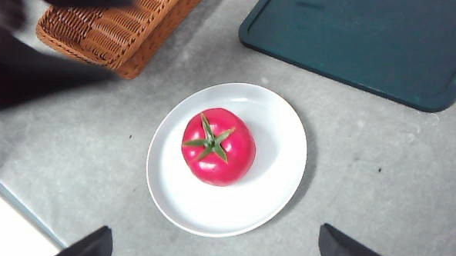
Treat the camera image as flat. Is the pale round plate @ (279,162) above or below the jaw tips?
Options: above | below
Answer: above
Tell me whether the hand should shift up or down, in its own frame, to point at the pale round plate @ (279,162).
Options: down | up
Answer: down
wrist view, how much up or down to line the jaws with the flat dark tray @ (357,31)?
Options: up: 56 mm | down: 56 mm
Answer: up: 56 mm
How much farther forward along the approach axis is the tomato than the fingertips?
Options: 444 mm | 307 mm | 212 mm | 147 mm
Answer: 212 mm
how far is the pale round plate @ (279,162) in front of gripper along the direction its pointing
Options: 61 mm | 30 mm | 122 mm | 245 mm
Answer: 245 mm
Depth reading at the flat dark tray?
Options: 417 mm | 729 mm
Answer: 417 mm
